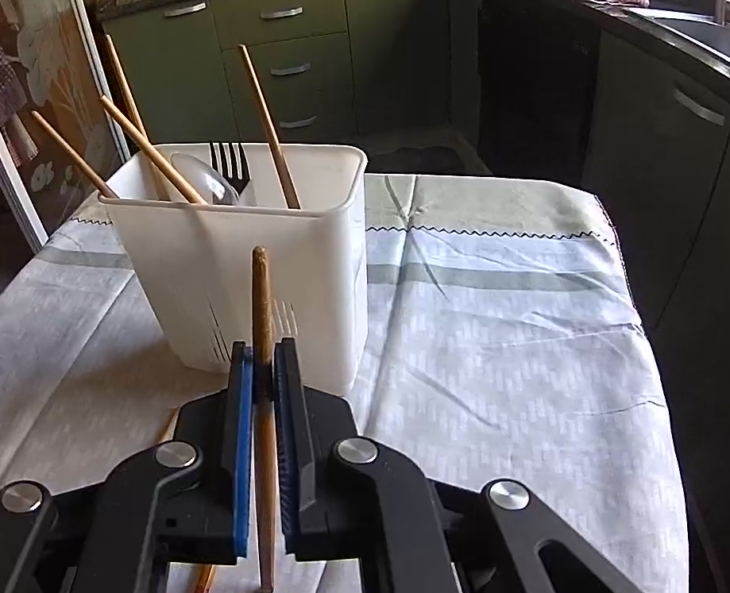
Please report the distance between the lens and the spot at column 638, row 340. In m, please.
Roughly 0.340 m.

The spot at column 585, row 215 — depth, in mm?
I'd say 458 mm.

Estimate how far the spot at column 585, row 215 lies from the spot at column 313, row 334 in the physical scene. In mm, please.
I'd say 328 mm.

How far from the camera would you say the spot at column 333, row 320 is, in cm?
The camera is 26.6 cm from the spot at column 333, row 320.

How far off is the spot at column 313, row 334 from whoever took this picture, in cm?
The depth is 27.8 cm.

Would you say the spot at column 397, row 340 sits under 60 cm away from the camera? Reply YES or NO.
YES.

